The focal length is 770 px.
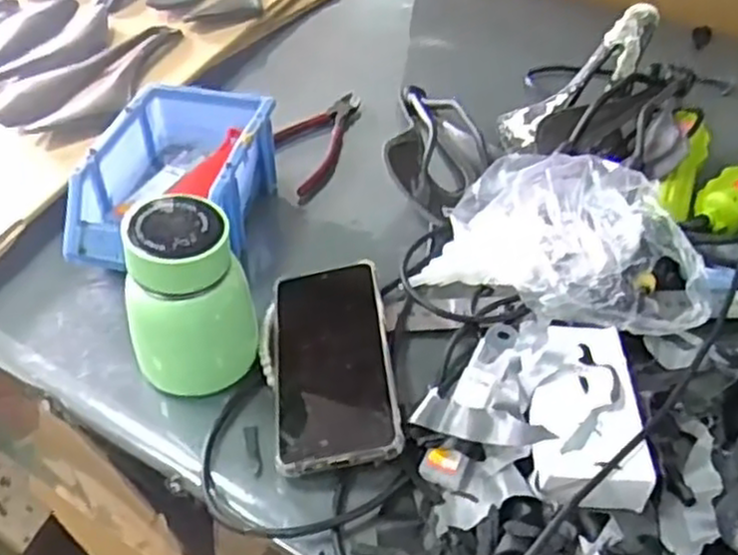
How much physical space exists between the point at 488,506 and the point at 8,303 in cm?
38.7

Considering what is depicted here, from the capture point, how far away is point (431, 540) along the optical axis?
43.9 cm

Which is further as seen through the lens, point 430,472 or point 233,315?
point 233,315

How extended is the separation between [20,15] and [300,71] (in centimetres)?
32.4

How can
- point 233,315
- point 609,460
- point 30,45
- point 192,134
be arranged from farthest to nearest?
point 30,45, point 192,134, point 233,315, point 609,460

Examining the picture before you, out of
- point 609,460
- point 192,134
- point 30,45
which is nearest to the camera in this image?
point 609,460

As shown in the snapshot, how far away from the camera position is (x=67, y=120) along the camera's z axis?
707 millimetres

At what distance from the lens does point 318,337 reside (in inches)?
20.84

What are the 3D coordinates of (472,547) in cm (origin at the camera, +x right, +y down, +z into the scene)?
(5.9, 15.3, 43.4)

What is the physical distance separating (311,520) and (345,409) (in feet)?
0.23

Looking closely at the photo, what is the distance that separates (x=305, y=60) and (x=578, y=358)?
59.1cm

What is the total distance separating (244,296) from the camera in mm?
512

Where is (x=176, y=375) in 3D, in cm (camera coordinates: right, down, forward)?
(-12.9, 6.6, 51.2)

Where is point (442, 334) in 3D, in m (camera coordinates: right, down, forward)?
(0.053, 0.041, 0.550)

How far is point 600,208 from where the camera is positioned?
21.54 inches

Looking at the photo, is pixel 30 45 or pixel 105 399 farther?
pixel 30 45

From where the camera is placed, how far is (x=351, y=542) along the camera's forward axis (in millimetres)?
436

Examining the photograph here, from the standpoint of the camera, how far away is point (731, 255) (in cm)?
58.6

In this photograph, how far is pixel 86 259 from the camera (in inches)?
22.79

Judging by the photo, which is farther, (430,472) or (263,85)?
(263,85)

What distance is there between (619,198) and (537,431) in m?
0.19

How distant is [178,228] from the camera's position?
0.46 metres

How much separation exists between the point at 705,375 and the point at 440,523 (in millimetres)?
229
